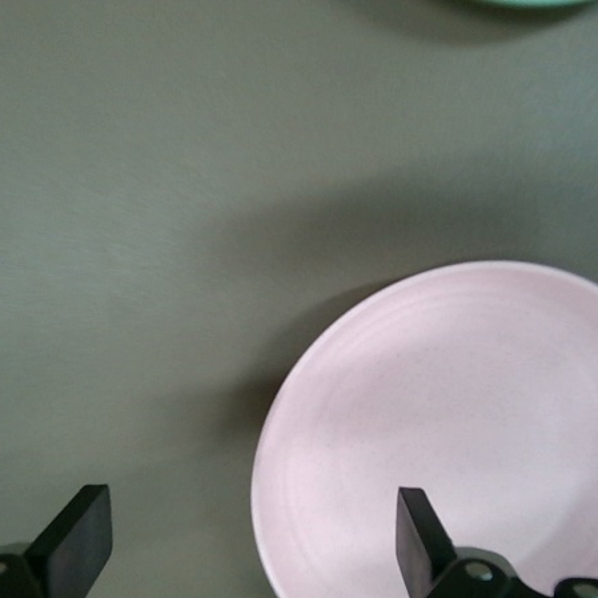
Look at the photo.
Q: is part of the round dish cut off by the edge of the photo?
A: yes, it is
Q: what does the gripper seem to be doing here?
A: probably picking up a plate
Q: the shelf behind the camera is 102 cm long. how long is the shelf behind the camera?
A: the shelf is 102 cm long.
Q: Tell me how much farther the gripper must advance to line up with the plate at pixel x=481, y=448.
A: Approx. 7.7 cm
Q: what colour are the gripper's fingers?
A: black
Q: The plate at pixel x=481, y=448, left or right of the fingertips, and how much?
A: Right 10.2 cm
